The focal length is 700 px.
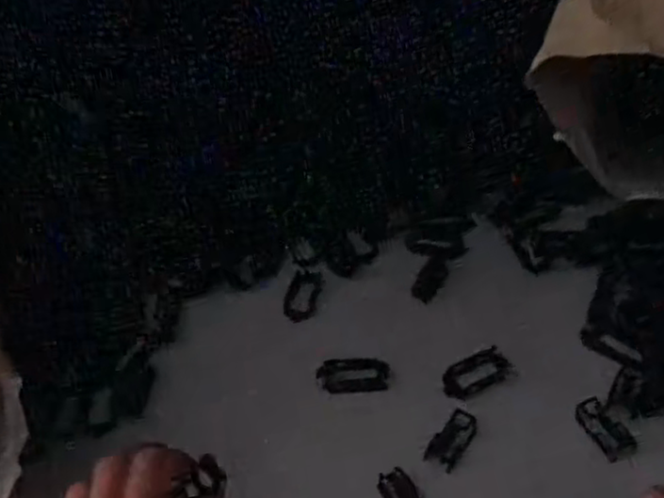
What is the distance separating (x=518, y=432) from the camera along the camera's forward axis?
0.460 meters

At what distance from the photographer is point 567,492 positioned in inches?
16.77

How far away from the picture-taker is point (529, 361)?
504mm

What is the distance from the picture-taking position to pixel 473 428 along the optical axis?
46.1cm

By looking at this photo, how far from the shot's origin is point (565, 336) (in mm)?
513

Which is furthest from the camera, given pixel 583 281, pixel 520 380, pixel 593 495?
pixel 583 281

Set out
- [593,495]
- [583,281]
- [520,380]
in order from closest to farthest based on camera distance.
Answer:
[593,495] < [520,380] < [583,281]

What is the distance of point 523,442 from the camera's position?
1.488 feet

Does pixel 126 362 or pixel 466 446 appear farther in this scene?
pixel 126 362

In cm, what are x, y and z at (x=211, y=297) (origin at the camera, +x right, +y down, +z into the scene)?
(-9.6, 3.8, 56.0)

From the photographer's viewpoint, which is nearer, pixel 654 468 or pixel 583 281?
pixel 654 468

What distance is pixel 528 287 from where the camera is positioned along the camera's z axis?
556 mm

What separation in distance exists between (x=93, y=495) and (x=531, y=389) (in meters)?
0.292

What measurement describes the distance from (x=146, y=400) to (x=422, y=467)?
21.1 centimetres

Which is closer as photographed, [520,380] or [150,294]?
[520,380]

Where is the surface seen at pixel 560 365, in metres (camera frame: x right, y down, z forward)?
(0.162, 0.082, 0.496)

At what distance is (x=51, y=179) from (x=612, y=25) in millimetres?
415

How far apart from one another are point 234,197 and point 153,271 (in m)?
0.087

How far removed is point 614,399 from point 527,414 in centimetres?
5.8

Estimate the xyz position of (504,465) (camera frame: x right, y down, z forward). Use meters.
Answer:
(0.109, 0.137, 0.443)

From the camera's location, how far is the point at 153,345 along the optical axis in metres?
0.540

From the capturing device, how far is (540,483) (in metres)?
0.433

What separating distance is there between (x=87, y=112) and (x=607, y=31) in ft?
1.244
